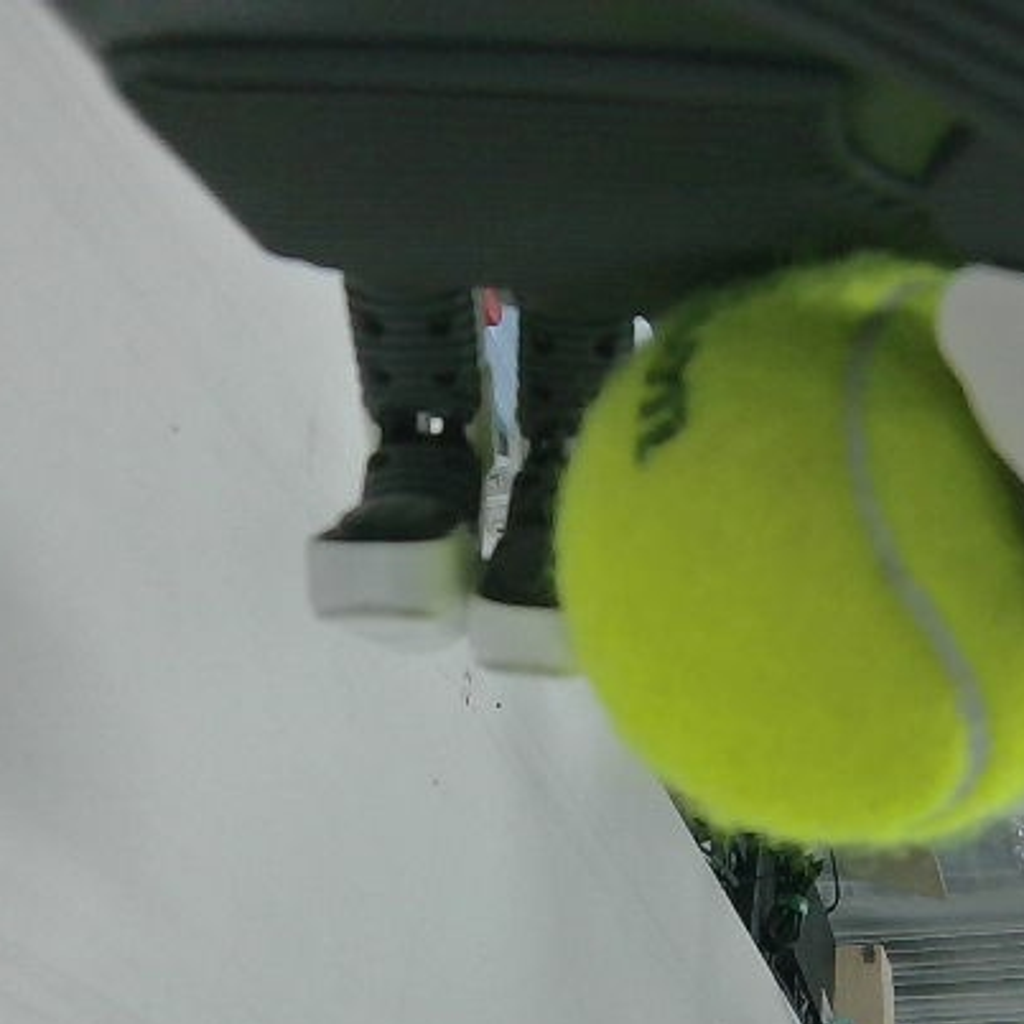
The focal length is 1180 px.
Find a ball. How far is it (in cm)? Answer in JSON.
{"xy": [829, 551], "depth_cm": 9.6}
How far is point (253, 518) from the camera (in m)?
0.47
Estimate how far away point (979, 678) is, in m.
0.10
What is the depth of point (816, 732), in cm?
10.0
